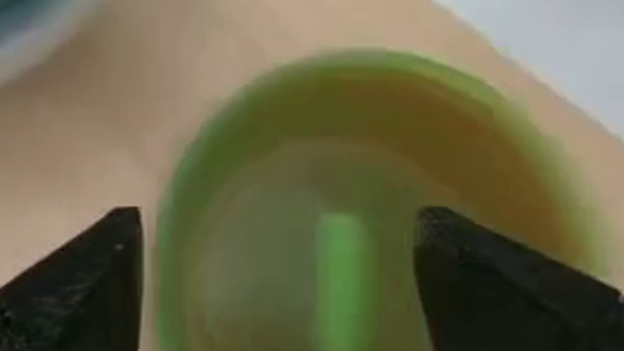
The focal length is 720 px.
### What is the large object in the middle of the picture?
It is a round, open container that looks like a bowl or cup.

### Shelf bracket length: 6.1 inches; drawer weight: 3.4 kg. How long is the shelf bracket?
6.1 inches

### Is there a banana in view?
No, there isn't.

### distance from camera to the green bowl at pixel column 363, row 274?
22.8 cm.

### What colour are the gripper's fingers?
Black

